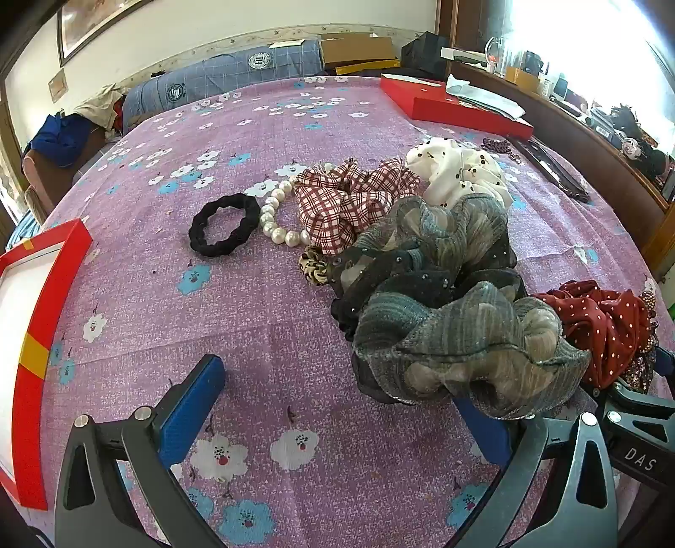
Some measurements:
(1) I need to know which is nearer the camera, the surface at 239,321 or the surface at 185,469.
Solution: surface at 185,469
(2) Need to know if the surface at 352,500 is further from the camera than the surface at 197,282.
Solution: No
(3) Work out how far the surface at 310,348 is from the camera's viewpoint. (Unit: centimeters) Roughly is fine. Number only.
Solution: 12
